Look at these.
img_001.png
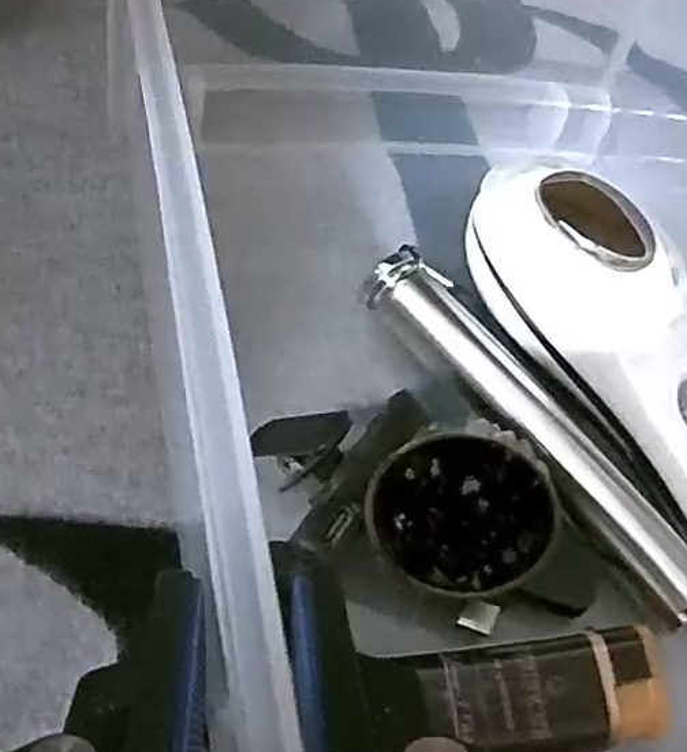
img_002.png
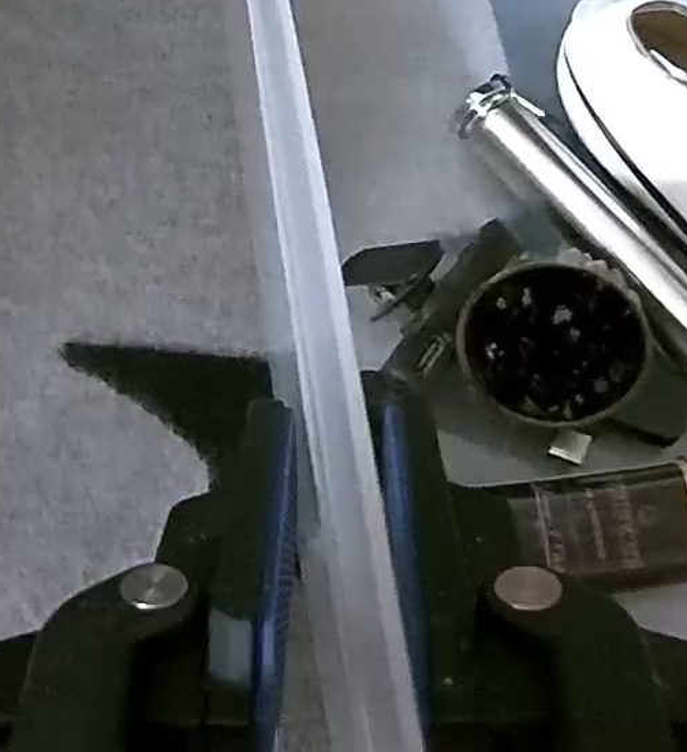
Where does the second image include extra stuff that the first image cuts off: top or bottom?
Bottom.
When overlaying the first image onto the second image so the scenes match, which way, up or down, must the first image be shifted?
Up.
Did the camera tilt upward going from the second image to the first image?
Yes.
